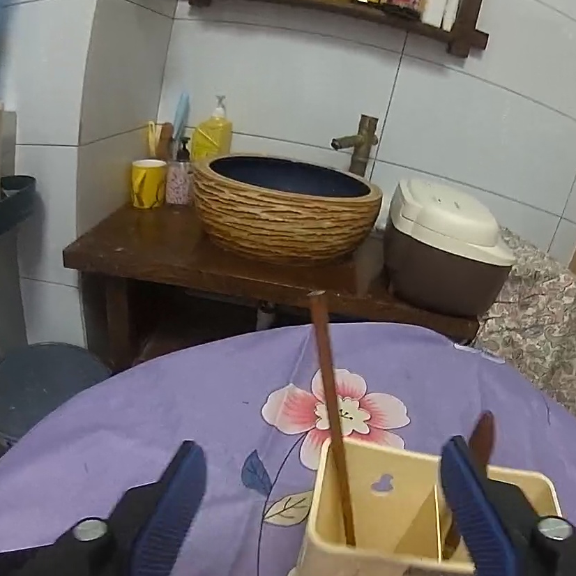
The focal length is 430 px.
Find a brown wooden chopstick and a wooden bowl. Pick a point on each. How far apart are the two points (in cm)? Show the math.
Brown wooden chopstick: pixel (347, 519), depth ≈ 23.3 cm
Wooden bowl: pixel (266, 207), depth ≈ 67.9 cm
Offset across the image ≈ 33.3 cm
Depth offset = 67.9 - 23.3 = 44.6 cm
Total distance = sqrt(offset across the image^2 + depth offset^2) = sqrt(33.3^2 + 44.6^2) = 55.7 cm
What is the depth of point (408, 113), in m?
0.973
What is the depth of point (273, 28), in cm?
85.4
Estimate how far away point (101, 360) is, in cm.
82.3
